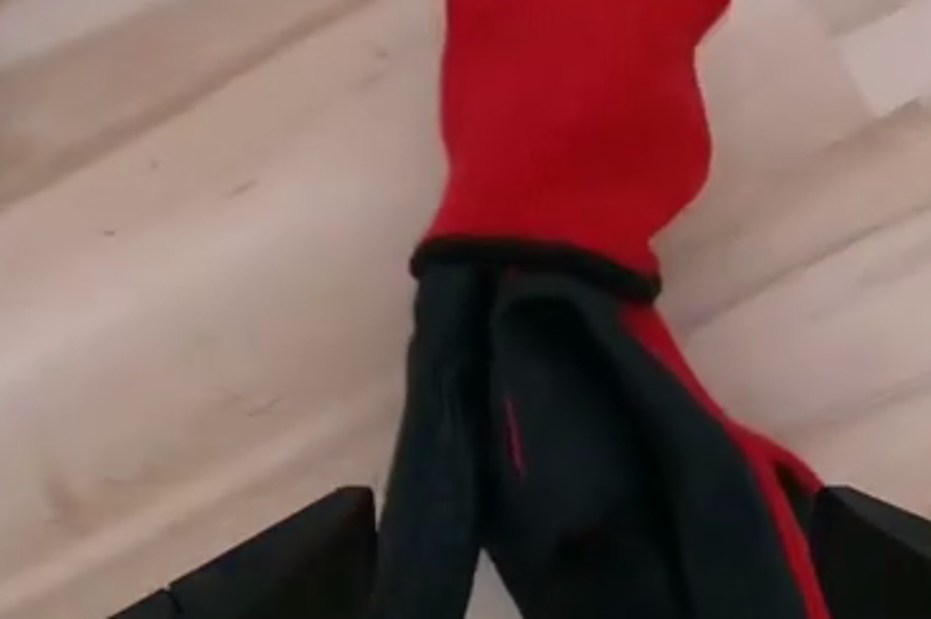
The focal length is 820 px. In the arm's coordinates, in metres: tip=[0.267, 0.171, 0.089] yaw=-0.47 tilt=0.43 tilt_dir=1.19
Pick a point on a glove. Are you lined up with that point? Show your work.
Glove: at (579, 468)
Where the gripper would land: (591, 506)
Error right in the image ≈ -0.002 m
Error up in the image ≈ 0.008 m
Image right, in the arm's axes = (cos(yaw), sin(yaw)) = (cos(-0.47), sin(-0.47)) = (0.892, -0.453)
Image up, in the arm's axes = (-sin(yaw), cos(yaw)) = (0.453, 0.892)
Move = error right · image right + error up · image up = -0.002 · (0.892, -0.453) + 0.008 · (0.453, 0.892) = (0.002, 0.008) m
Goal = tip + move = (0.267, 0.171) + (0.002, 0.008) = (0.269, 0.179) m
Distance to move = √(0.002² + 0.008²) = 0.008 m
Lined up (within 0.02 m)? 0.008 < 0.02, so yes
